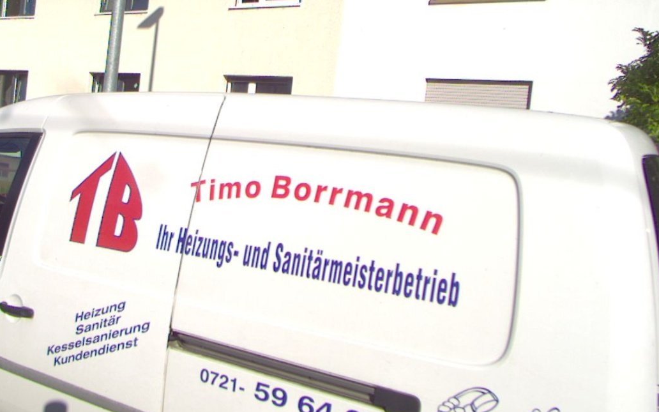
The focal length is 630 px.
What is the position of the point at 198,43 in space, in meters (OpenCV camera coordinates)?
(-2.90, -3.47, 13.64)

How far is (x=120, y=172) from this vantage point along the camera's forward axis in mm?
2305

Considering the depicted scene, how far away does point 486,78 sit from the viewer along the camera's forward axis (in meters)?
11.4

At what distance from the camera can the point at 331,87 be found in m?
12.4

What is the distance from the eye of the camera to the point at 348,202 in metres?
1.99

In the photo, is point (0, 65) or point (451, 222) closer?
point (451, 222)

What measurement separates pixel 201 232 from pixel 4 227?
0.89 metres

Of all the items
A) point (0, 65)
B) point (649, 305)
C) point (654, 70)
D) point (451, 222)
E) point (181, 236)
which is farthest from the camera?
point (0, 65)

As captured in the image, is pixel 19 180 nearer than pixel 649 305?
No

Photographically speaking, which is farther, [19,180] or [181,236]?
[19,180]

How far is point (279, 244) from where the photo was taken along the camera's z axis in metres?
2.01

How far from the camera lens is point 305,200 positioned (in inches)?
80.1

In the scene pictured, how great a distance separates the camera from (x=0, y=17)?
16572 mm

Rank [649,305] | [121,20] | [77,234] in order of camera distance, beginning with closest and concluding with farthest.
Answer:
1. [649,305]
2. [77,234]
3. [121,20]

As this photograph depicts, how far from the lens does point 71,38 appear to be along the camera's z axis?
49.8 ft

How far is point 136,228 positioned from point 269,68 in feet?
36.4

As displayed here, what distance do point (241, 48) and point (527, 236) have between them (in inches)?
477

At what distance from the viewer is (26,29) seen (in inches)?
623

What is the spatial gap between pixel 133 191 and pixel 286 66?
10867 mm

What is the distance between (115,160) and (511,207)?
1.41 metres

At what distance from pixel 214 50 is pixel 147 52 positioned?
1.90m

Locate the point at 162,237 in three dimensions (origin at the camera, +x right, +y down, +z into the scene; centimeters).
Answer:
(-59, 11, 217)

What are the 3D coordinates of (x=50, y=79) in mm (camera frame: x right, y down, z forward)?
(-7275, -3169, 15446)
